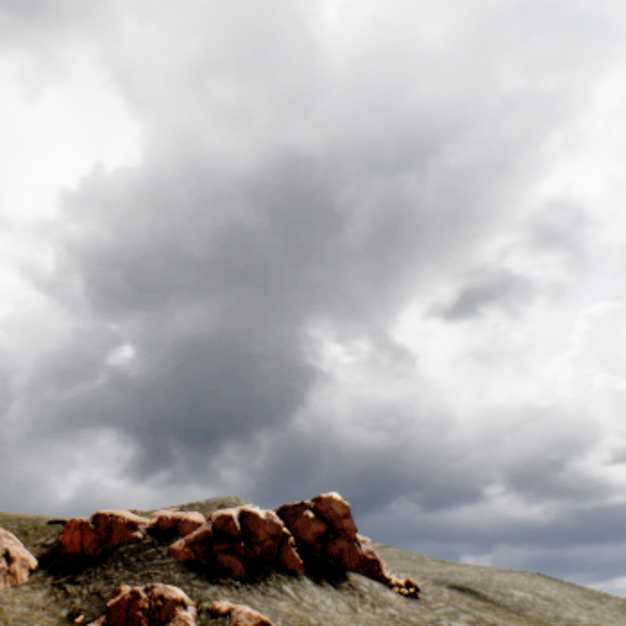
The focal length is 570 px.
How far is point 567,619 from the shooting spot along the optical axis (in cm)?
6842

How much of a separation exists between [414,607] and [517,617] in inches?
835

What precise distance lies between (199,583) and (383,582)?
70.4 feet

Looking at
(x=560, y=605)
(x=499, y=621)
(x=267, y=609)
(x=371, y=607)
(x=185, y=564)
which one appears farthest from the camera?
(x=560, y=605)

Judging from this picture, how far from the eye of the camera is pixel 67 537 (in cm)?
5073

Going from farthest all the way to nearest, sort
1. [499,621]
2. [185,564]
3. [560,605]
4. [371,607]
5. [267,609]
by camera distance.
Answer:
1. [560,605]
2. [499,621]
3. [371,607]
4. [185,564]
5. [267,609]

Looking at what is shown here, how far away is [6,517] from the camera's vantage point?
60826mm

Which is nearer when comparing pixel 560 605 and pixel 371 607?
pixel 371 607

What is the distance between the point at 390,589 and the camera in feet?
182

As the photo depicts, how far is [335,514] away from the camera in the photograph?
5825 centimetres

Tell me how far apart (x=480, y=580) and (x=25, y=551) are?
59504 mm

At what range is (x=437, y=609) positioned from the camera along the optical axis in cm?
5293

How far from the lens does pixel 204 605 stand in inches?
1580

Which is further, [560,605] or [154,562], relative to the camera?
[560,605]

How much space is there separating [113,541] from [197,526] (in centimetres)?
801

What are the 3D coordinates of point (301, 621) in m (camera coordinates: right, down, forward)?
(-1.13, 22.57, 40.77)

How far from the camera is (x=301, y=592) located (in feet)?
152

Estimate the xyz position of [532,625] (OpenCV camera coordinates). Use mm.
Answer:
(23212, 34484, 64858)

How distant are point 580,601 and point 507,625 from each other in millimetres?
32890

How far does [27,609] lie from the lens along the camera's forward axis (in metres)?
39.3

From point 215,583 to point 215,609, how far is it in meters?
4.83

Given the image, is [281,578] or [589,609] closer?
[281,578]

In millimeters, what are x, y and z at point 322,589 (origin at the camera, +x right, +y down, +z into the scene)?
(474, 23876, 48423)
